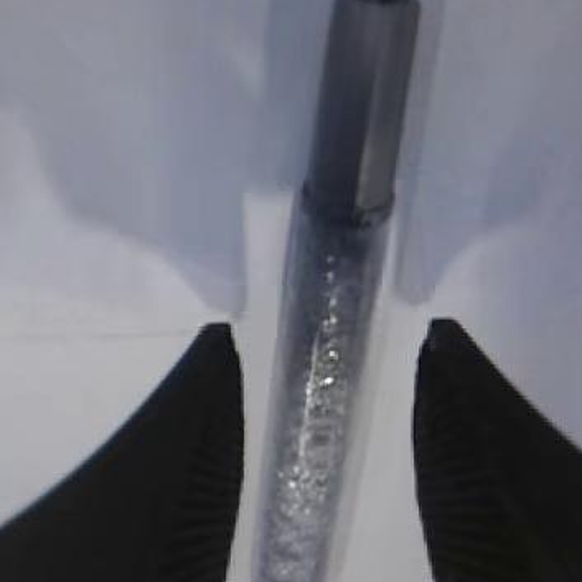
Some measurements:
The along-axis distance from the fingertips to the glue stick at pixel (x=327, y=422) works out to 0.8 cm.
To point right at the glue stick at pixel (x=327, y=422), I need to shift 0.0 cm to the right and 2.2 cm down.
